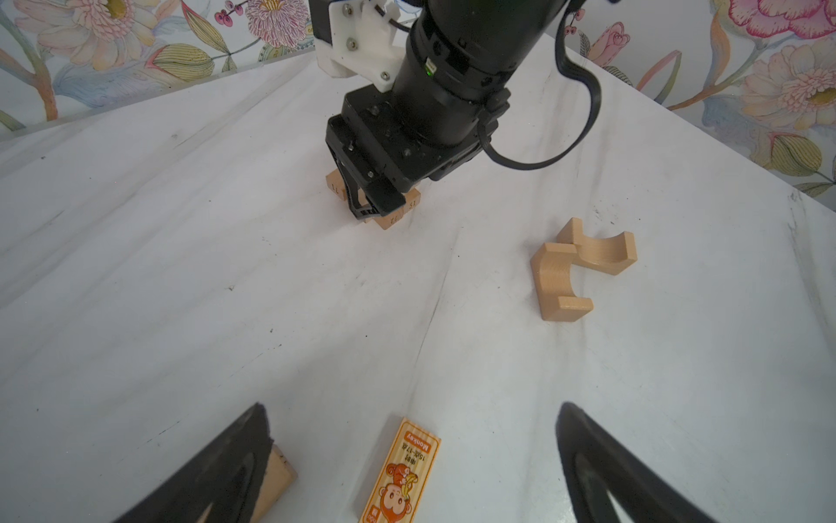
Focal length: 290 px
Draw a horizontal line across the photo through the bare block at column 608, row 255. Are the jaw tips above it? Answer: no
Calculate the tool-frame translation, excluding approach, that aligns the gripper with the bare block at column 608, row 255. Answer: right: 0.190 m, down: 0.040 m
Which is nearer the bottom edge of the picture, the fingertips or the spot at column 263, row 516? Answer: the spot at column 263, row 516
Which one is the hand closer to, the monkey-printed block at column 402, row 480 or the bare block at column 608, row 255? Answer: the monkey-printed block
